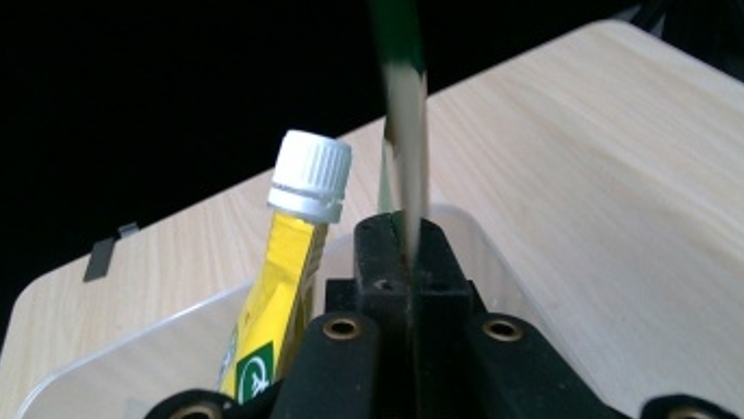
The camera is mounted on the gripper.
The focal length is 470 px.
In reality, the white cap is 1.6 centimeters wide.
